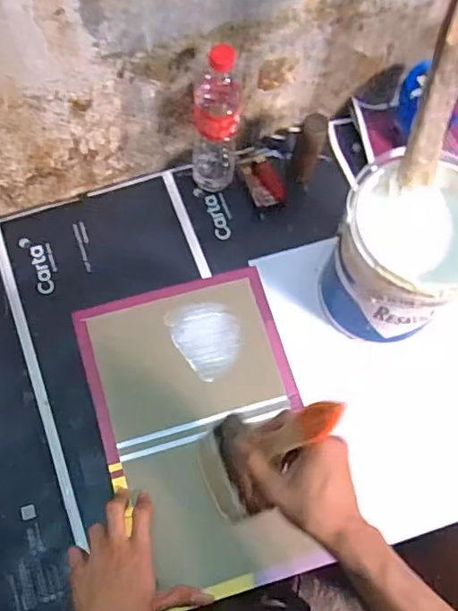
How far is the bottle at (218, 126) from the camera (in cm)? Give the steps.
Edge pixels: (217, 44), (215, 193)
Actual span ≈ 21.1 cm
Span in the image = √((217 - 215)² + (193 - 44)²) = 149 px
Focal length ≈ 530 px
Distance = focal length × actual span / span in the image = 530 × 21.1 / 149 = 75.1 cm
